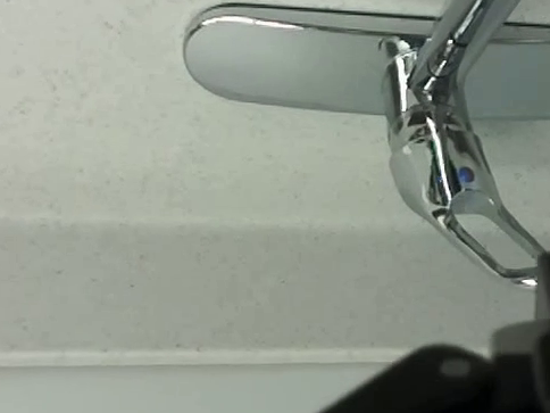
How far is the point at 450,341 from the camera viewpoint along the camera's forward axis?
49.8 centimetres

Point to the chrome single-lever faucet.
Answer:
[448,64]

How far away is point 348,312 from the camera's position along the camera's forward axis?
0.514 meters

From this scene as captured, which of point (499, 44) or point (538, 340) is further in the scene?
point (499, 44)

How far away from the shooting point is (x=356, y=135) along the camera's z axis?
1.655 feet

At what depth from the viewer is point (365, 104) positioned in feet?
1.548

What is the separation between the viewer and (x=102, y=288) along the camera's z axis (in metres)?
0.528

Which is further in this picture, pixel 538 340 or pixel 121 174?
pixel 121 174

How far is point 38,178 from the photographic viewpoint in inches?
21.22

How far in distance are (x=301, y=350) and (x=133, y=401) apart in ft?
0.317

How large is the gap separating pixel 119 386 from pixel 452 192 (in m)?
0.233

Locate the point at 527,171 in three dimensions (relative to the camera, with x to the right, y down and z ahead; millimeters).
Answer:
(163, -23, 521)

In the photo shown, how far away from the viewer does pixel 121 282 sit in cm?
53.2

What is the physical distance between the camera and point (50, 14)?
454 millimetres

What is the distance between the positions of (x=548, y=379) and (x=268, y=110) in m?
0.391

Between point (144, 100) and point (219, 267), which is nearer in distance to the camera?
point (144, 100)

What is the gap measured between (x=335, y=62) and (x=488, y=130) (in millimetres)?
110

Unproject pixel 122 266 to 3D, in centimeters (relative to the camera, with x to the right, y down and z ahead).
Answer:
(-9.1, 3.7, 54.0)
